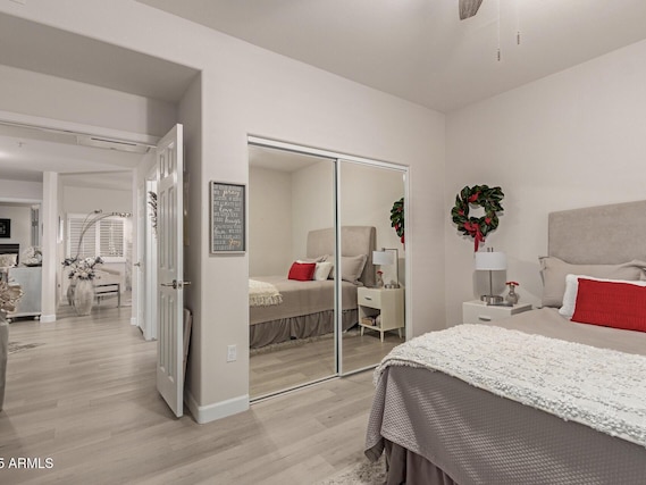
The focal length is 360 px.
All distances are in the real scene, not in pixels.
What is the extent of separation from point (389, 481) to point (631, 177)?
288 centimetres

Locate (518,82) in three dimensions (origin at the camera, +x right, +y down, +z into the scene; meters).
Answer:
(1.87, -1.53, 3.36)

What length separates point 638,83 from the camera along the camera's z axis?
270cm

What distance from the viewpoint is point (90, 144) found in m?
3.05

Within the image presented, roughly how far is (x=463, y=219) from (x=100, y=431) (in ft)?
11.6

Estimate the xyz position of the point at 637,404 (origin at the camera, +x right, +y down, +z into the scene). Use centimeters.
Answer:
(99, 51, 109)

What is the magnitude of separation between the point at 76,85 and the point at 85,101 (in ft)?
0.40

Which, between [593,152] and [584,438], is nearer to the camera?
[584,438]

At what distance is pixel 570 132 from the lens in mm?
3087

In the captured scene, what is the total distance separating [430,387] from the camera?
1.59 m

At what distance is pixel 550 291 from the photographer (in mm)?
2838

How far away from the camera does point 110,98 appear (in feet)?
9.42

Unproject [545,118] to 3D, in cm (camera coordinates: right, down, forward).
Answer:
(208, -115, 326)

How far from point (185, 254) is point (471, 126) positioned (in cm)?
322

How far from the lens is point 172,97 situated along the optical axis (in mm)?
3028

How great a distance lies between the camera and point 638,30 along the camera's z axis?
99.8 inches

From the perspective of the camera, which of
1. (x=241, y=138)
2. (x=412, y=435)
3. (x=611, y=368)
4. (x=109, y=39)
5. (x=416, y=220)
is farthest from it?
(x=416, y=220)

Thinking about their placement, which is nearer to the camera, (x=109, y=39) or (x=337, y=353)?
(x=109, y=39)

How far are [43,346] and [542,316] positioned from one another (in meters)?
5.29

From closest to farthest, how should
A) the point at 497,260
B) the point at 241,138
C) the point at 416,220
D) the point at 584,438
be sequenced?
the point at 584,438 → the point at 241,138 → the point at 497,260 → the point at 416,220

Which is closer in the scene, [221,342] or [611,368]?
[611,368]

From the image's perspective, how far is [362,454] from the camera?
2.06 m

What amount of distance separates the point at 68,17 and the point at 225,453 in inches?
106
